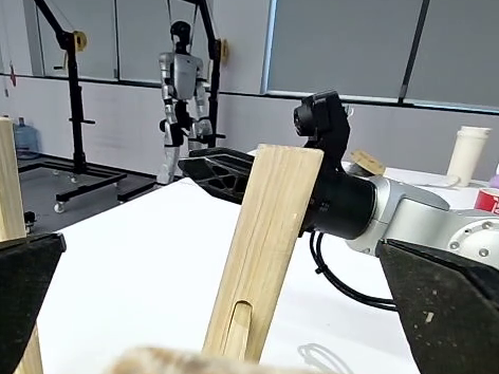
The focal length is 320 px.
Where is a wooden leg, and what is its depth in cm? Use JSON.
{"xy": [283, 174], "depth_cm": 16.7}
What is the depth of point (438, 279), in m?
0.071
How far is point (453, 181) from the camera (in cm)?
102.0
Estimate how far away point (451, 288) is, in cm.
6.7
